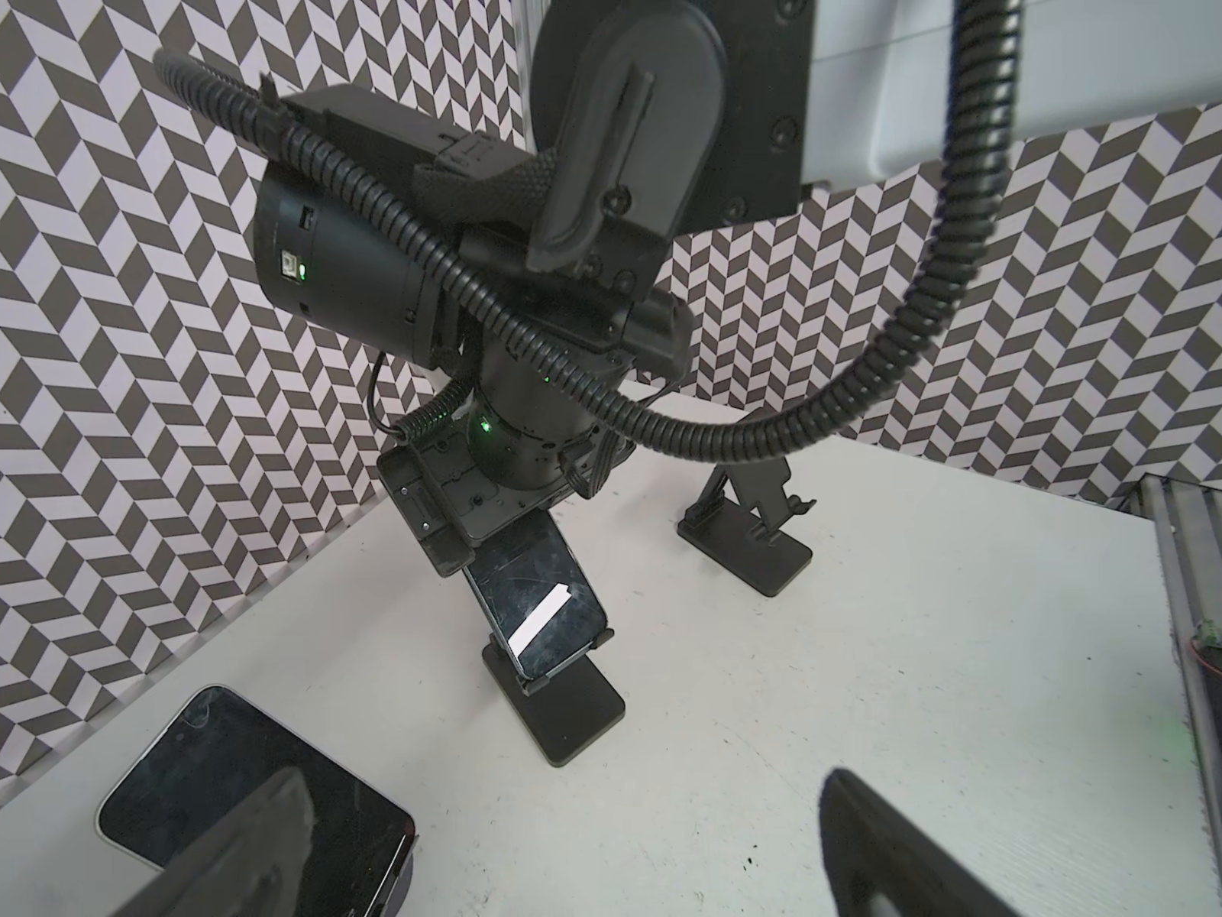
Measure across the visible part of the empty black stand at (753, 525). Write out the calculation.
Actual size ≈ 9.9 cm
Opposite edges: (725, 567), (790, 475)
Size in pixels = √((790 − 725)² + (567 − 475)²) = 113 px
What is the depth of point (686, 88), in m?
0.114
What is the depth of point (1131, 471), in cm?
51.2
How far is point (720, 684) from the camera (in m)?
0.400
